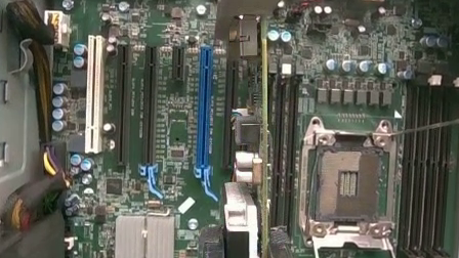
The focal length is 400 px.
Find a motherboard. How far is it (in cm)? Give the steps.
Position in the image: (158, 113)
Opposite edges: (63, 141), (456, 141)
Span in pixels = 456 - 63 = 393 px
Physical span ≈ 31.3 cm
Distance from the camera = focal length × physical span / span in pixels = 400 × 31.3 / 393 = 31.9 cm
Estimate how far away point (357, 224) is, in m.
0.32
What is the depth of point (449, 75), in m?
0.31
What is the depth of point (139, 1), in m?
0.31
